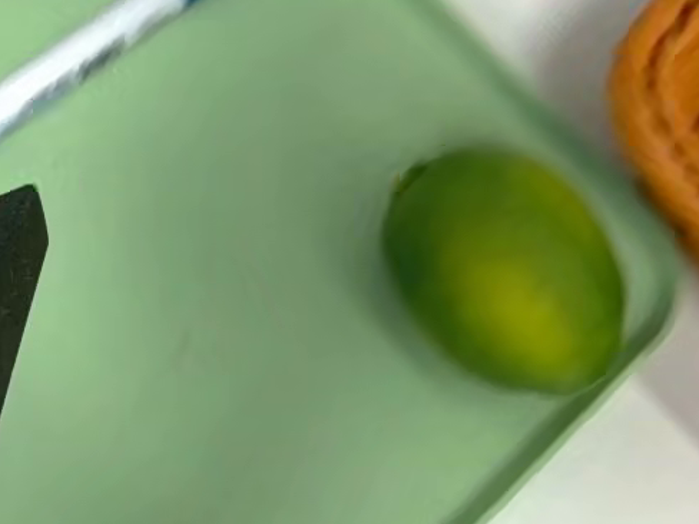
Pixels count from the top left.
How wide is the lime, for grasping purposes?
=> 6.0 centimetres
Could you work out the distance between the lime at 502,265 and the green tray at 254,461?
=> 10.4 centimetres
